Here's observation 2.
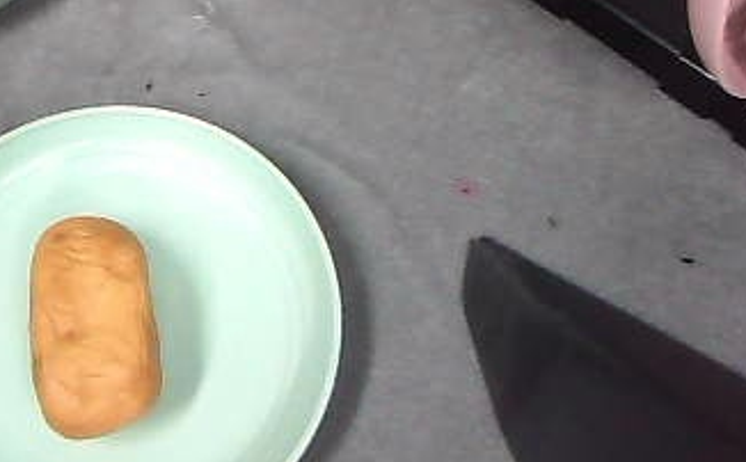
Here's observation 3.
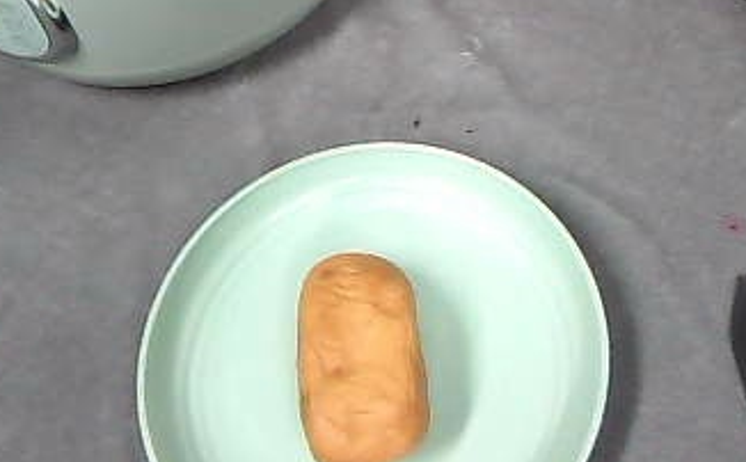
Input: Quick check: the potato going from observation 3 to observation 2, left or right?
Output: Left.
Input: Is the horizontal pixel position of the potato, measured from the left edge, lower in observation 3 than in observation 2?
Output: No.
